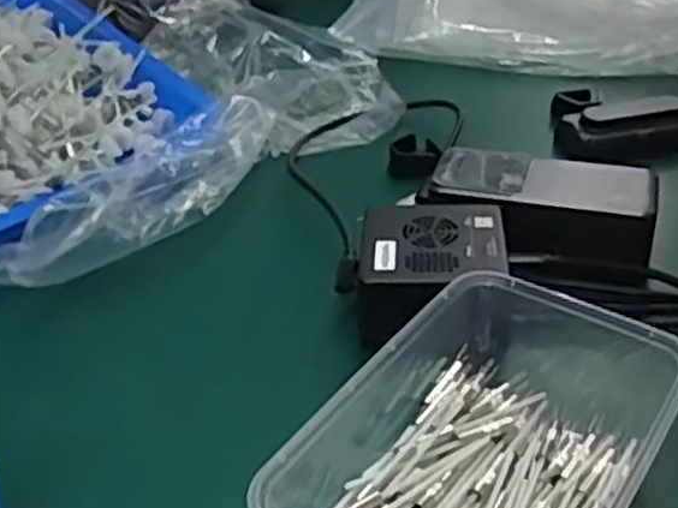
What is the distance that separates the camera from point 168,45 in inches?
29.65

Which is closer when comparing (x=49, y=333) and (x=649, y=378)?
(x=649, y=378)

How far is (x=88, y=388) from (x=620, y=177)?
0.33 meters

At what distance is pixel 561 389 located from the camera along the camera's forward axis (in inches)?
16.17

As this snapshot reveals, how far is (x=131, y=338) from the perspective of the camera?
1.634ft

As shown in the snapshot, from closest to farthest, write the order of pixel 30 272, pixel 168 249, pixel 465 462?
pixel 465 462 → pixel 30 272 → pixel 168 249

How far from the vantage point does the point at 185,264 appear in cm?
52.5

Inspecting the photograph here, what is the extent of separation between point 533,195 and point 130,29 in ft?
1.44

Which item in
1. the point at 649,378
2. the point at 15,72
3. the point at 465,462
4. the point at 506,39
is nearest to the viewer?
the point at 465,462

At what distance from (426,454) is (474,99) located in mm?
504

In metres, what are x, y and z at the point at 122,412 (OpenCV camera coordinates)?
(-0.118, 0.087, 0.492)

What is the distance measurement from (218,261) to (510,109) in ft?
1.26

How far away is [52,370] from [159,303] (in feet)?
0.22

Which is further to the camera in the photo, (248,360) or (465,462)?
(248,360)

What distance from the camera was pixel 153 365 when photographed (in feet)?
1.62

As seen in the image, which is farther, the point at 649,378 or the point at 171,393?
the point at 171,393

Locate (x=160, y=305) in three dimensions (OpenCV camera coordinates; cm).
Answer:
(-10.1, 2.9, 50.8)

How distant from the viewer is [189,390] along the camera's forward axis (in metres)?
0.50

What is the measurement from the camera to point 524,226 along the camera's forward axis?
0.49 meters

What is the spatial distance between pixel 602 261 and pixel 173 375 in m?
0.25

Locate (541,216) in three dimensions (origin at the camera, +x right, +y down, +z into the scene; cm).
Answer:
(11.5, -2.1, 48.7)

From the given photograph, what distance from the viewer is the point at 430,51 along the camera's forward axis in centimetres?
79.3

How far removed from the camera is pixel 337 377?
487 mm
